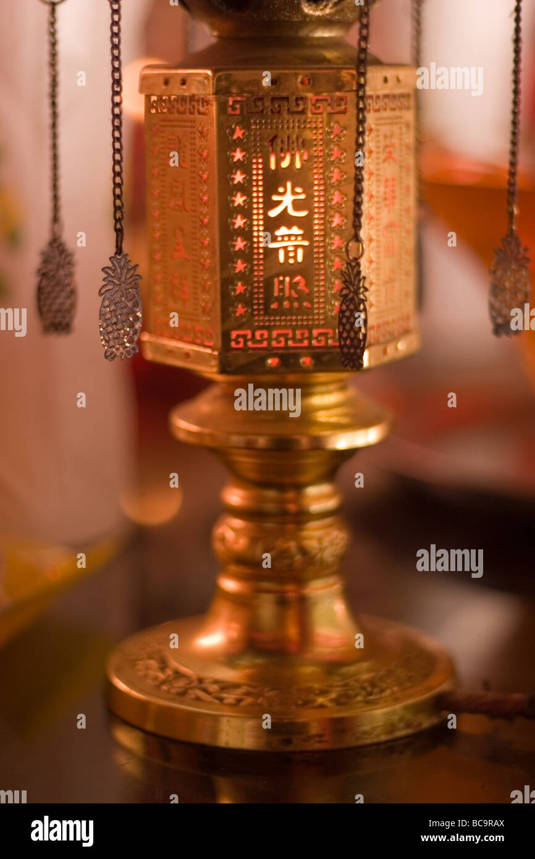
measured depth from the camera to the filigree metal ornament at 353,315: 46.3 centimetres
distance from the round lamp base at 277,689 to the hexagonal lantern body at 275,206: 12.3 centimetres
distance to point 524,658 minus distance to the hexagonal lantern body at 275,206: 7.2 centimetres
